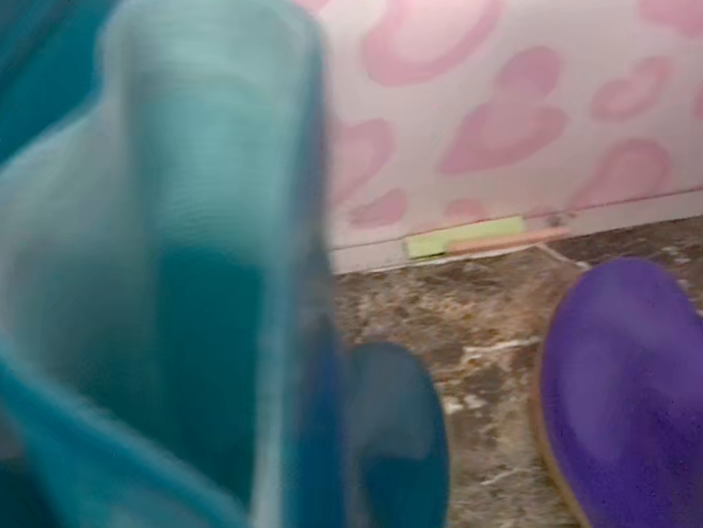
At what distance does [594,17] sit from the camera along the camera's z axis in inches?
16.09

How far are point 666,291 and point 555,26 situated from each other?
0.140 m

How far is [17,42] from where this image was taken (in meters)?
0.131

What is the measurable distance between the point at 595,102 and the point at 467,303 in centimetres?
12.6

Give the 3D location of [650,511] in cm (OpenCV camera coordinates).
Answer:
(12.3, 10.0, 30.9)

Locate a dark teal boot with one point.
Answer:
(183,408)

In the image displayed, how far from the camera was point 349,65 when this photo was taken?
393 millimetres

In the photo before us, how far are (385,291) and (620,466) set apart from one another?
166mm

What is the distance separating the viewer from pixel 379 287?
0.444m

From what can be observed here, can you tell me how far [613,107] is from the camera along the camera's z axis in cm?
45.4

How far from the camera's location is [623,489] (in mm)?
323

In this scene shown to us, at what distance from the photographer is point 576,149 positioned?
47.2 centimetres

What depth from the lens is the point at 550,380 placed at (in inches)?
14.87

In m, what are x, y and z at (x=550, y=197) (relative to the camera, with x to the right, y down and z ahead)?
(0.123, -0.036, 0.498)
